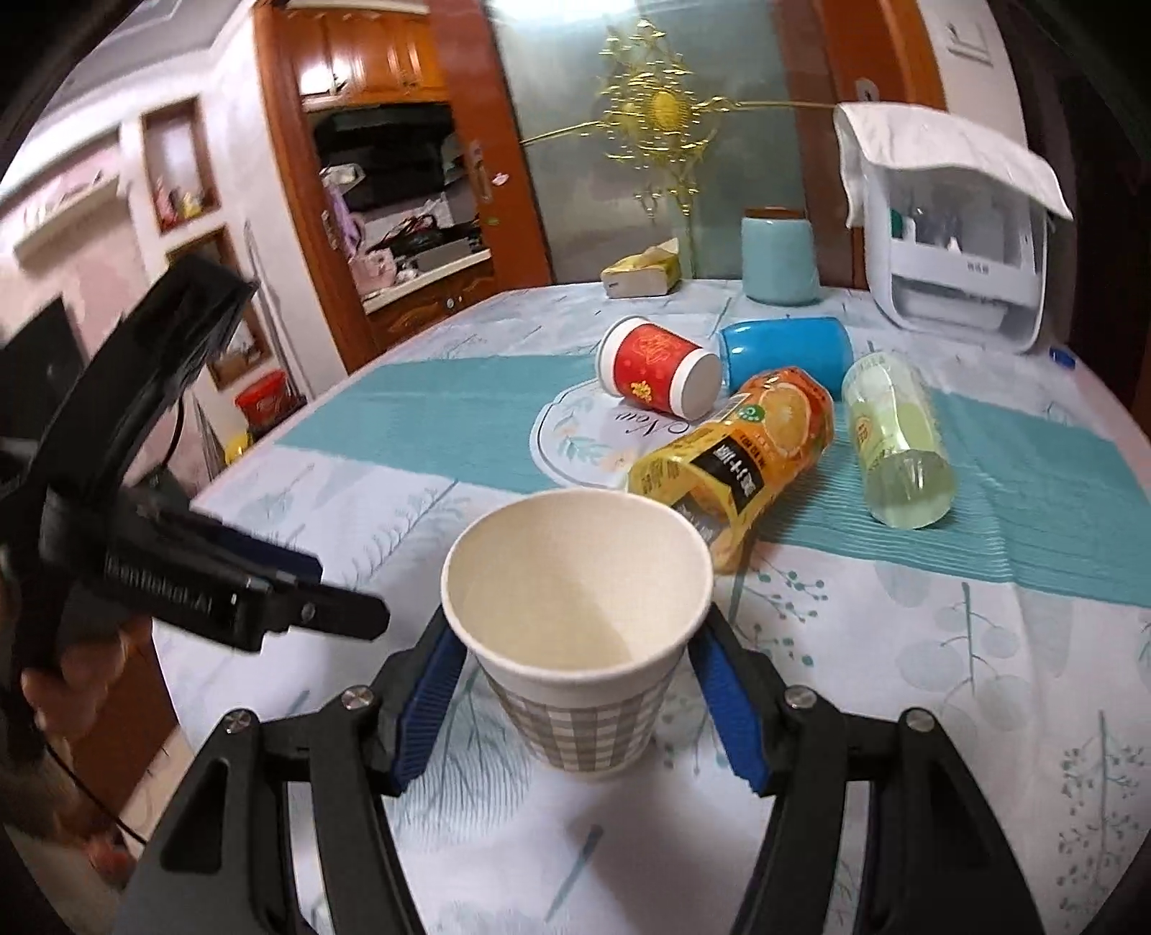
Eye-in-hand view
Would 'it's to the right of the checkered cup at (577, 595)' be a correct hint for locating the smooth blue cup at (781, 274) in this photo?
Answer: yes
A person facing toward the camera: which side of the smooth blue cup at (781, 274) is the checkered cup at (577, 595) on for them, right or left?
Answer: right
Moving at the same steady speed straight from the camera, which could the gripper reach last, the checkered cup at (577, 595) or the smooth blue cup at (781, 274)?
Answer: the smooth blue cup
